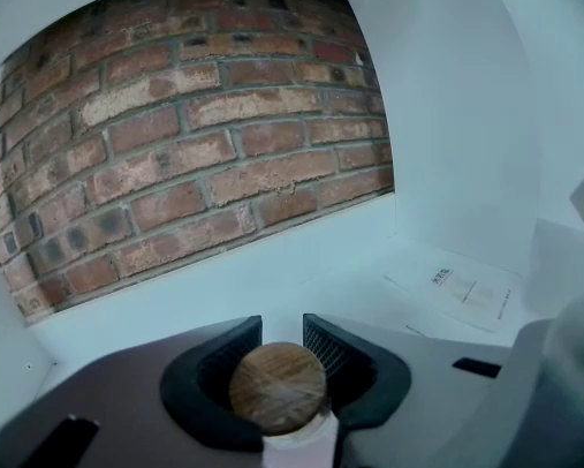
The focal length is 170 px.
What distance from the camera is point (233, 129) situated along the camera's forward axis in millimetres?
231

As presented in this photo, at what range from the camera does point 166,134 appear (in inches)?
7.52

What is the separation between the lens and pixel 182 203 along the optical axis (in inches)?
8.89

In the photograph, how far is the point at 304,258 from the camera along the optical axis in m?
0.244

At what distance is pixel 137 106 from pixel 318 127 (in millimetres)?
297

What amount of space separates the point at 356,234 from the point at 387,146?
0.271 metres

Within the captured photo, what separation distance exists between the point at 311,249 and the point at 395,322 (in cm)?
13.9

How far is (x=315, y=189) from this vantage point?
317 mm

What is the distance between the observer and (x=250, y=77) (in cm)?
21.8

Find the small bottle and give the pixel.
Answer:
[277, 390]

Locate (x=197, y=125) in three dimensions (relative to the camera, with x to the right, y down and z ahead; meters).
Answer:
(-0.135, -0.158, 0.207)

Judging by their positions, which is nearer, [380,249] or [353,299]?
[353,299]

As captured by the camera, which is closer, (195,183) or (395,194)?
(195,183)

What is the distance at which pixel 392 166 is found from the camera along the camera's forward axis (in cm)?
39.7

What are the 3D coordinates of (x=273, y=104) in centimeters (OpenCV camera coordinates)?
(-2.8, -21.3, 24.6)

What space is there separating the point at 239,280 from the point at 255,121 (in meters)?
0.239

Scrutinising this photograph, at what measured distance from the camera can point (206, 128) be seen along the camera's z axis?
0.214m

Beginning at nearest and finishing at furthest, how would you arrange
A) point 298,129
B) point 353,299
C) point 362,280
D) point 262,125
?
1. point 353,299
2. point 362,280
3. point 262,125
4. point 298,129
